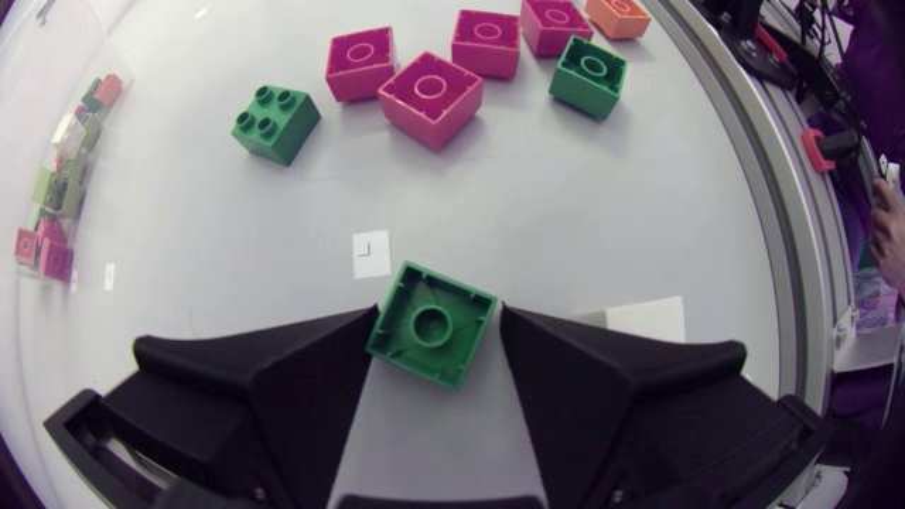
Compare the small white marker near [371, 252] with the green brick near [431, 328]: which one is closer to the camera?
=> That would be the green brick.
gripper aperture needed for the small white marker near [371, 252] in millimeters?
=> Approximately 15 mm.
